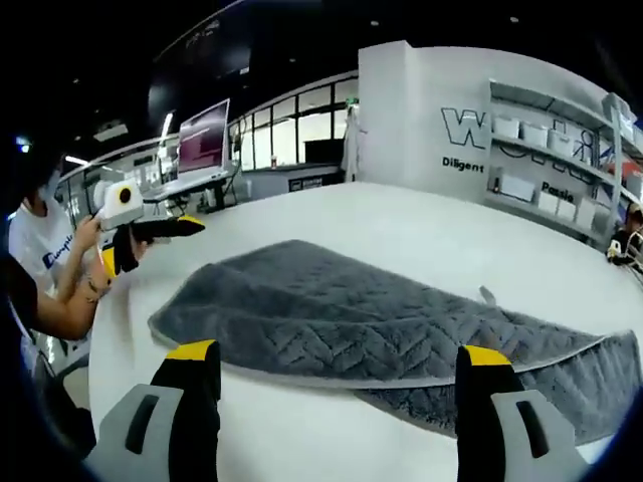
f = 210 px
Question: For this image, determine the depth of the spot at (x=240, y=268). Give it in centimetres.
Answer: 30.4 centimetres

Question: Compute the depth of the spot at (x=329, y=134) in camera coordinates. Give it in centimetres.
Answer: 356.1 centimetres

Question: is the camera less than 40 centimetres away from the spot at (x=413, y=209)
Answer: no

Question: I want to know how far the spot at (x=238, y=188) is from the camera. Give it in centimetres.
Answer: 238.4 centimetres

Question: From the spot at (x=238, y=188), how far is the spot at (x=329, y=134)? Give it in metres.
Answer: 2.140 metres

